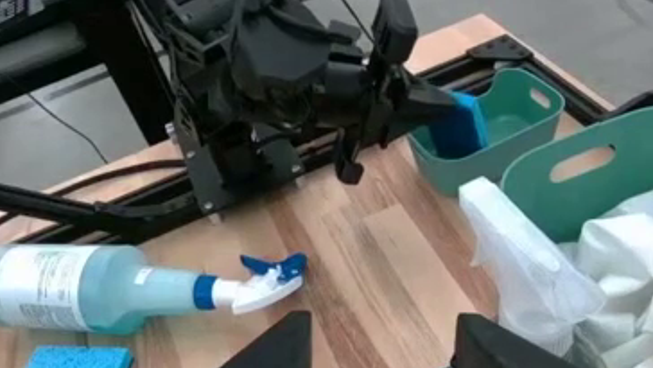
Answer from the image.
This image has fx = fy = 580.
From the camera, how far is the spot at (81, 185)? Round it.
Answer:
0.77 meters.
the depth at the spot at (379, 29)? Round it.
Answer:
0.48 meters.
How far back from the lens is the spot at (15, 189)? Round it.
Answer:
0.59 meters.
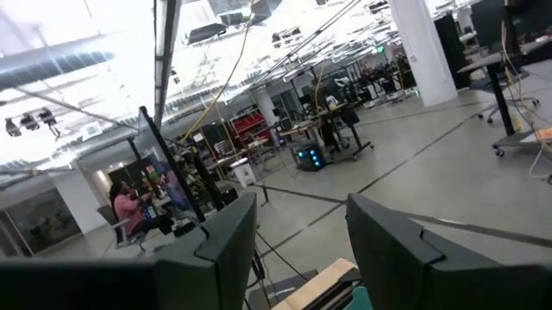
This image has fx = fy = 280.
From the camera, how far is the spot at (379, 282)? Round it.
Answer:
0.08 meters.
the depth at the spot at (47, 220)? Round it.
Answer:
5.01 meters.
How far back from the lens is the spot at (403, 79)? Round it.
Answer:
6.12 meters.
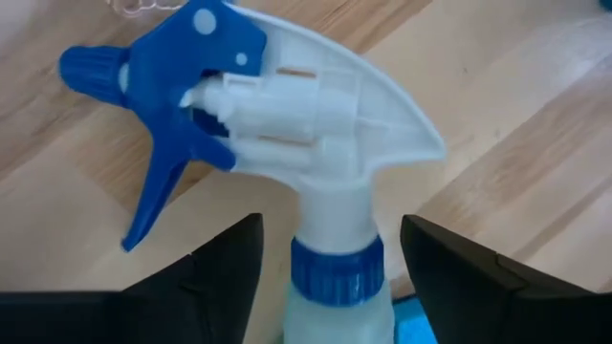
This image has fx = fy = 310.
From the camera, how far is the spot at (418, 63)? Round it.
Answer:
0.14 meters.
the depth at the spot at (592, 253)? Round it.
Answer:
0.25 meters.
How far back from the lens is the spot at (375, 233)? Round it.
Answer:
0.10 meters.
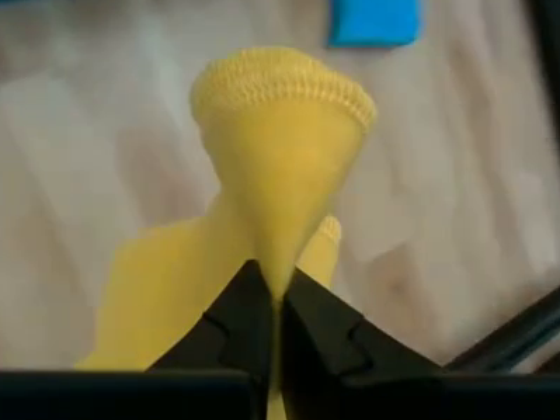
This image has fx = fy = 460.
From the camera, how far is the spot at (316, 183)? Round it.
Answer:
0.10 meters.
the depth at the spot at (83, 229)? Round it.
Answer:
0.25 meters.
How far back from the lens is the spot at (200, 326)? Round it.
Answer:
0.07 meters.
